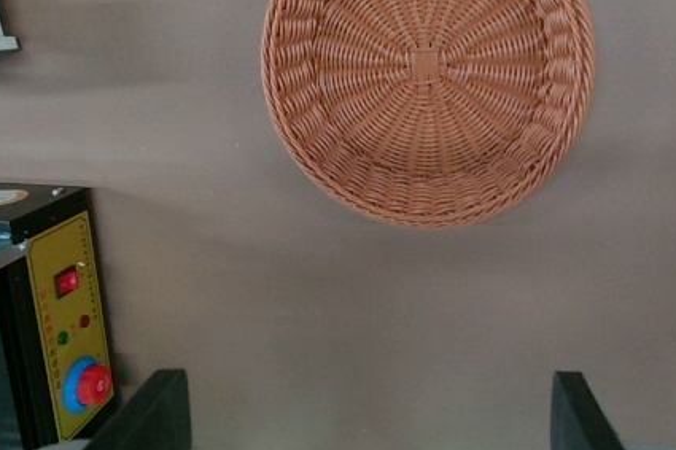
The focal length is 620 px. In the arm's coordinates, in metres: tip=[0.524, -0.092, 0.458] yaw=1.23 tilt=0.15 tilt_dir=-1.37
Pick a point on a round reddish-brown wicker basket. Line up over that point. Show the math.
Round reddish-brown wicker basket: at (428, 59)
Where the gripper would land: (463, 127)
Error right in the image ≈ -0.033 m
Error up in the image ≈ 0.064 m
Image right, in the arm's axes = (cos(yaw), sin(yaw)) = (cos(1.23), sin(1.23)) = (0.334, 0.942)
Image up, in the arm's axes = (-sin(yaw), cos(yaw)) = (-0.942, 0.334)
Move = error right × image right + error up × image up = -0.033 × (0.334, 0.942) + 0.064 × (-0.942, 0.334) = (-0.071, -0.010) m
Target = tip + move = (0.524, -0.092) + (-0.071, -0.010) = (0.453, -0.102) m
Distance to move = √((-0.071)² + (-0.010)²) = 0.072 m
Lined up before moving (within 0.02 m)? 0.072 ≥ 0.02, so no
